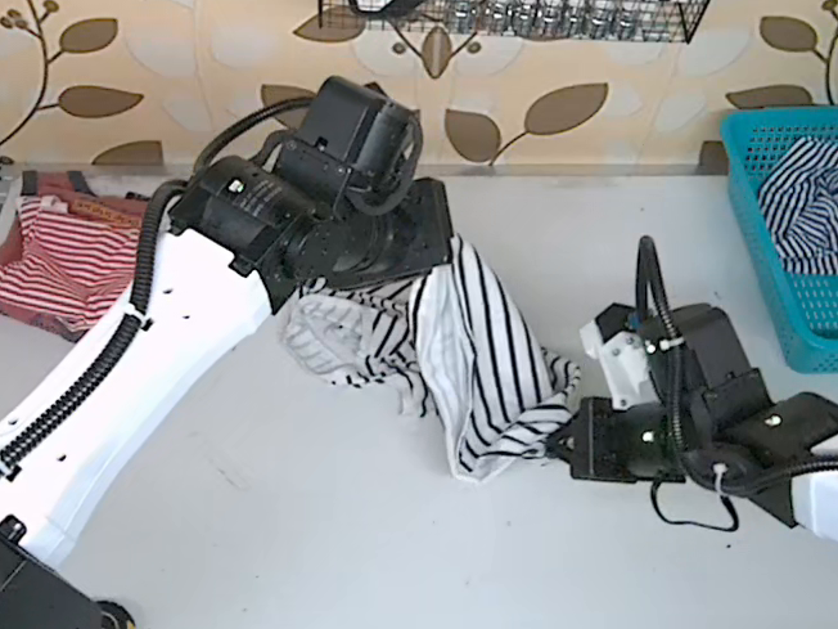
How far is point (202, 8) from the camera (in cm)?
107.7
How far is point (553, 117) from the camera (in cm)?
120.7
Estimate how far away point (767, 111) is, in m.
1.154
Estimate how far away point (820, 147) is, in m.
1.162
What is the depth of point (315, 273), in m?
0.543
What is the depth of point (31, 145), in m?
1.222
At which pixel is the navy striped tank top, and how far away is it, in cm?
(829, 210), 113.8 cm
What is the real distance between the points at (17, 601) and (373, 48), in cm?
82.2
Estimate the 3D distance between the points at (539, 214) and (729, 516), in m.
0.557
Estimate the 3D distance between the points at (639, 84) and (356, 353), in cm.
48.7
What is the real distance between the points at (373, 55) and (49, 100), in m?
0.411
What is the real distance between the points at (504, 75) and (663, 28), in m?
0.272
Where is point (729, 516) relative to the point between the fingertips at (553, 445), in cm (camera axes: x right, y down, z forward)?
10.4, 2.4, -15.1
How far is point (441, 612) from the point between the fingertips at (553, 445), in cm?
19.6
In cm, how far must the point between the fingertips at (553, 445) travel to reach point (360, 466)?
21.2
